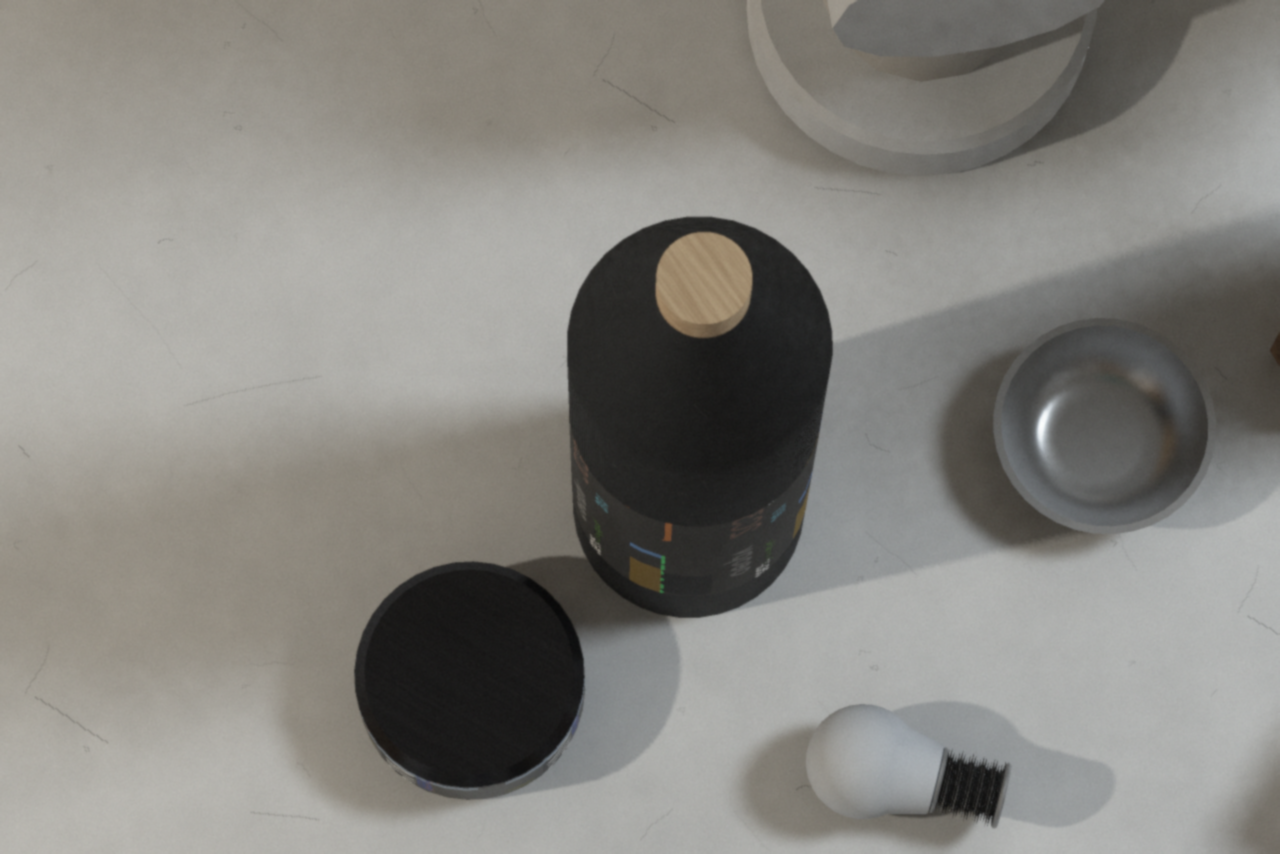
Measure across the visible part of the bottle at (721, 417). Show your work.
Real size ≈ 8.7 cm
Edges: (569, 417), (821, 417)
Apparent size = 821 − 569 = 252 px
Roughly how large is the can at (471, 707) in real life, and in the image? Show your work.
Real size ≈ 8.7 cm
Edges: (461, 562), (478, 798)
Apparent size = √((478 − 461)² + (798 − 562)²) = 237 px
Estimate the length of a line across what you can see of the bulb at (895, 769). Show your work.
Real size ≈ 7.4 cm
Edges: (808, 748), (1004, 797)
Apparent size = √((1004 − 808)² + (797 − 748)²) = 202 px
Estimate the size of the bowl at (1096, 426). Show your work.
Real size ≈ 8.3 cm
Edges: (994, 426), (1215, 426)
Apparent size = 1215 − 994 = 221 px
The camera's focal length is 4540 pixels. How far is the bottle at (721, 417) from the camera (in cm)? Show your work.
Distance from the camera = focal length × real size / apparent size = 4540 × 8.7 / 252 = 156.7 cm
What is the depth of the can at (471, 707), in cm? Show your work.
Distance from the camera = focal length × real size / apparent size = 4540 × 8.7 / 237 = 166.7 cm
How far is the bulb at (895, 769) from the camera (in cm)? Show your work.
Distance from the camera = focal length × real size / apparent size = 4540 × 7.4 / 202 = 166.3 cm
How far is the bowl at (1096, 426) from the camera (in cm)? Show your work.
Distance from the camera = focal length × real size / apparent size = 4540 × 8.3 / 221 = 170.5 cm
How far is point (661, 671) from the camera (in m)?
1.706
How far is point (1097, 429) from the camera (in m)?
1.726
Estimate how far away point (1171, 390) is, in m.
1.721
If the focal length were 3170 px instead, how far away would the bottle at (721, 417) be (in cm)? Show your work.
Distance from the camera = focal length × real size / apparent size = 3170 × 8.7 / 252 = 109.4 cm
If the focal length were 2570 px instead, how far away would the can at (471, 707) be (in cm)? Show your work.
Distance from the camera = focal length × real size / apparent size = 2570 × 8.7 / 237 = 94.3 cm
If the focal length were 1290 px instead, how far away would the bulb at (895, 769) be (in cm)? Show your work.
Distance from the camera = focal length × real size / apparent size = 1290 × 7.4 / 202 = 47.3 cm
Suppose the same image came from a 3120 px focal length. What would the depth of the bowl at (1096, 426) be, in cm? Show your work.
Distance from the camera = focal length × real size / apparent size = 3120 × 8.3 / 221 = 117.2 cm
